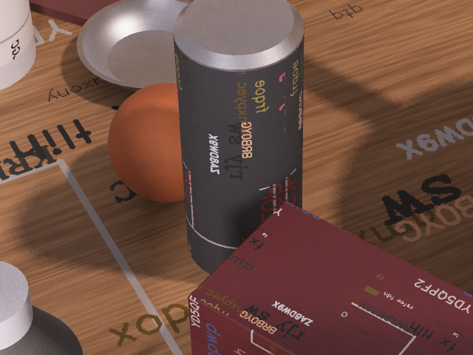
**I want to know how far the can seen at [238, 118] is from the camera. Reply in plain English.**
The camera is separated from the can seen at [238, 118] by 0.588 m.

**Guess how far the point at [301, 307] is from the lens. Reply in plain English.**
The estimated depth of the point at [301, 307] from the camera is 0.549 m.

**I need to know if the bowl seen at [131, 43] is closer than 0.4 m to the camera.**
no

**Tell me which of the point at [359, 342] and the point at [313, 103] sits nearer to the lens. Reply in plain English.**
Out of the point at [359, 342] and the point at [313, 103], closest to the camera is the point at [359, 342].

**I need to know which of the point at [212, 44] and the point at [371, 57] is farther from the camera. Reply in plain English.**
In terms of distance to the camera, between the point at [212, 44] and the point at [371, 57] the larger belongs to the point at [371, 57].

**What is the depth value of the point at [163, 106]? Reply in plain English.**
The point at [163, 106] has a depth from the camera of 0.668 m.

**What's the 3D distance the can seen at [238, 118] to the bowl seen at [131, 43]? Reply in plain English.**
The real-world distance between the can seen at [238, 118] and the bowl seen at [131, 43] is approximately 0.210 m.

